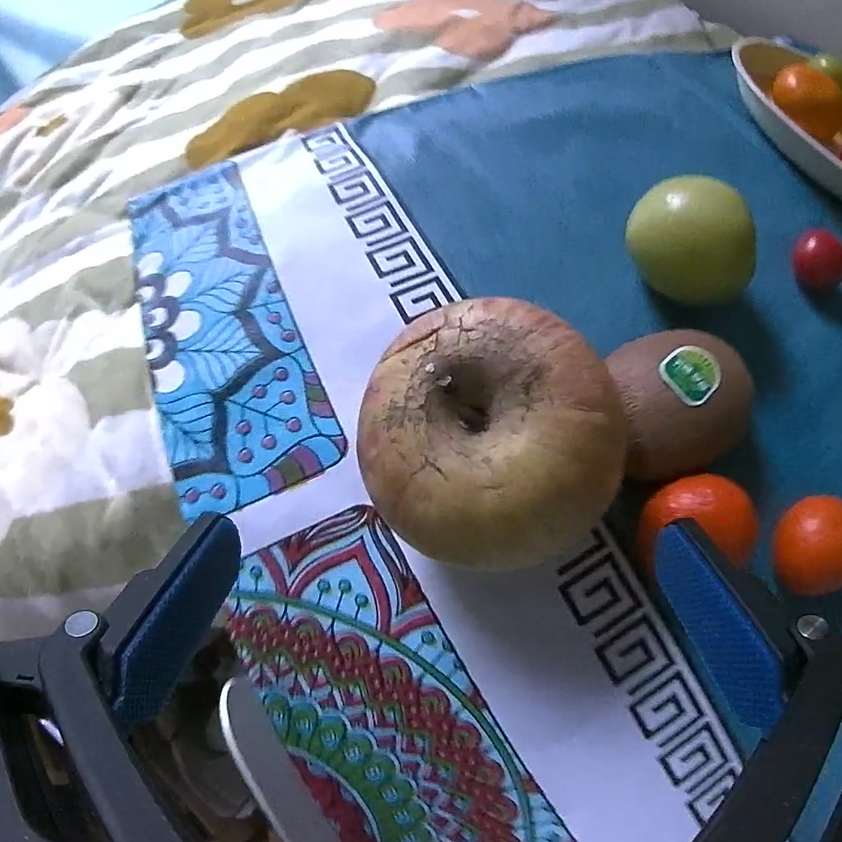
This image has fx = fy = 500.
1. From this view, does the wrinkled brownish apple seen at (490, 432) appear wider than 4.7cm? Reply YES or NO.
YES.
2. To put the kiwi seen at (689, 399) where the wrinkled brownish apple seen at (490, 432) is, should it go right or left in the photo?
left
